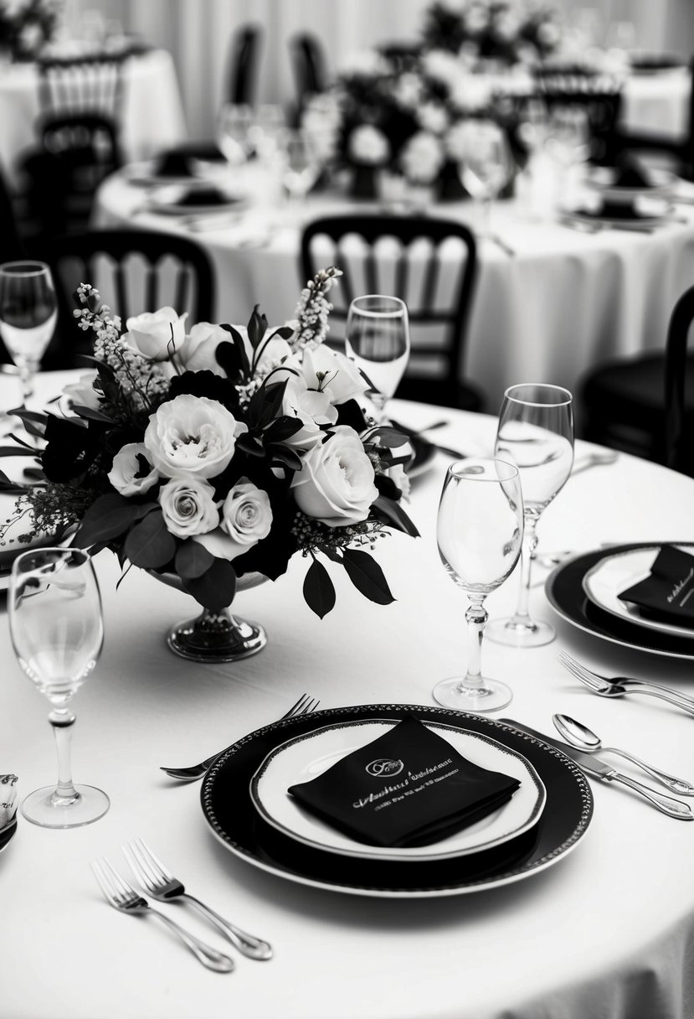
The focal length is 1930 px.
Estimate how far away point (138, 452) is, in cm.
164.7
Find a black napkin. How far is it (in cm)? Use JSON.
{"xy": [404, 790], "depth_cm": 147.8}
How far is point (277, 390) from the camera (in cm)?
166.8
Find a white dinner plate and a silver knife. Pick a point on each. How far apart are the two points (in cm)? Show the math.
White dinner plate: pixel (357, 737), depth ~ 156.9 cm
Silver knife: pixel (612, 773), depth ~ 156.1 cm
Gap across the image ~ 20.9 cm
Depth gap = 156.9 - 156.1 = 0.8 cm
Straight-line distance = sqrt(gap across the image**2 + depth gap**2) = sqrt(20.9**2 + 0.8**2) = 20.9 cm
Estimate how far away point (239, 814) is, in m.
1.472
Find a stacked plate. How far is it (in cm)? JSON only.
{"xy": [394, 869], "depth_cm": 140.6}
